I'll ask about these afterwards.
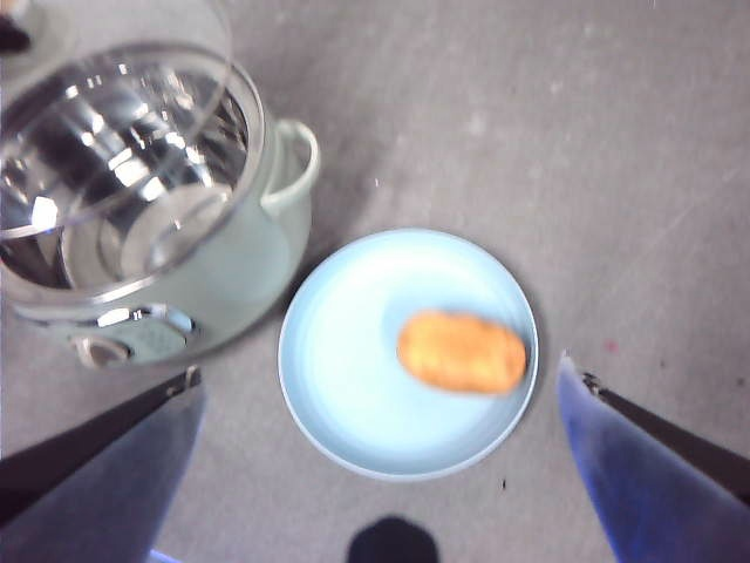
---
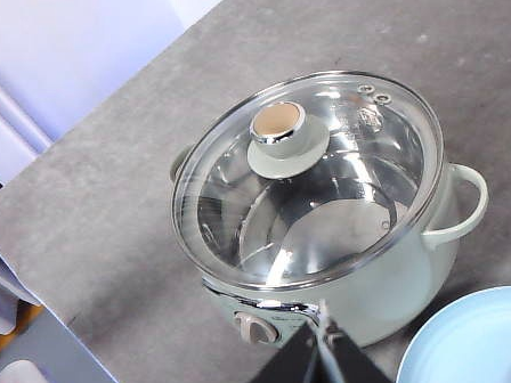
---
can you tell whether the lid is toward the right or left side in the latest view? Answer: right
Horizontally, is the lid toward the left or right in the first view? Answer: left
